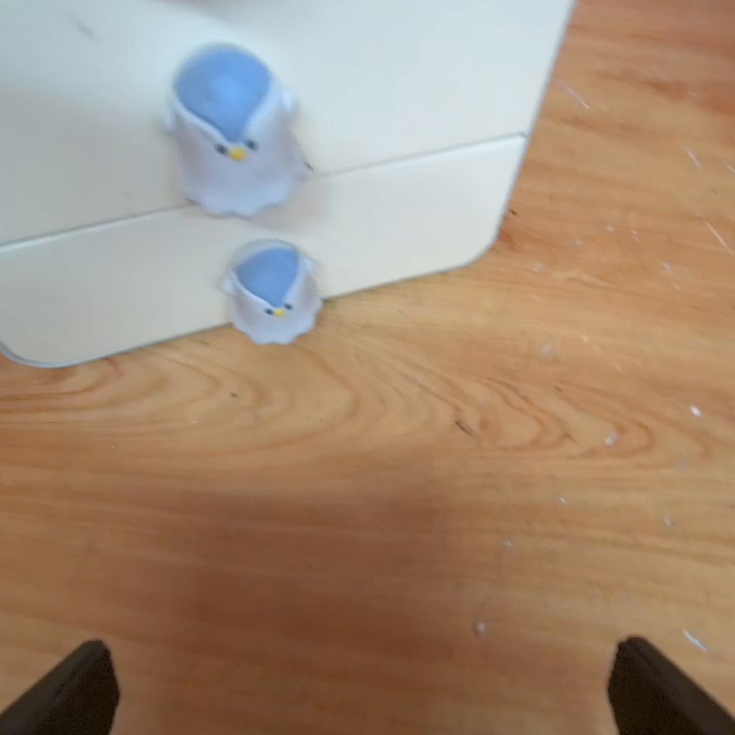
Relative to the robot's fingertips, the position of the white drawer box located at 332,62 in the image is higher.
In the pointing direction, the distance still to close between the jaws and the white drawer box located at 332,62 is 2.7 inches.
